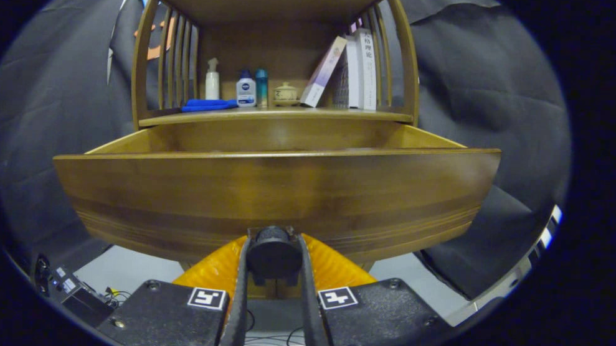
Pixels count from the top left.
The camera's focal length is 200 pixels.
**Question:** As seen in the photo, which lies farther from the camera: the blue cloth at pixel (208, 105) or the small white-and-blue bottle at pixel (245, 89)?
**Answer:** Probably the small white-and-blue bottle.

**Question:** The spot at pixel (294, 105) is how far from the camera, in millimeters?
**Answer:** The depth is 564 mm.

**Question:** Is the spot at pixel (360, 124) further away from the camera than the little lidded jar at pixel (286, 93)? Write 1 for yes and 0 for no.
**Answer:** 0

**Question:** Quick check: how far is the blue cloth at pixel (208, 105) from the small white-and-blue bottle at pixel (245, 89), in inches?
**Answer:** It comes to 5.7 in.

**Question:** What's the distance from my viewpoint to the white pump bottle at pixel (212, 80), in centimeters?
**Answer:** The depth is 50.5 cm.

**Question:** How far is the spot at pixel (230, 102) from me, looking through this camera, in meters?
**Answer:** That's 0.512 m.

